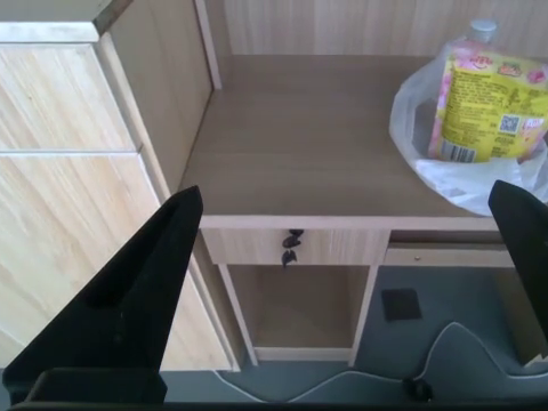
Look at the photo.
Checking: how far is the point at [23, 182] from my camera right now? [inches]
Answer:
Estimated at 20.2 inches.
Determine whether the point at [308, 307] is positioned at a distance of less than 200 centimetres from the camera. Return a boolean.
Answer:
True
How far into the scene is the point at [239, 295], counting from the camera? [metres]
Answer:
Its depth is about 0.775 metres.
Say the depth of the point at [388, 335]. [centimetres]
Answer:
Around 106.0 centimetres.
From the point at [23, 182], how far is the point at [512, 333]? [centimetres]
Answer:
The distance is about 120.9 centimetres.
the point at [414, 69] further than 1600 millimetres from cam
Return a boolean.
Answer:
False
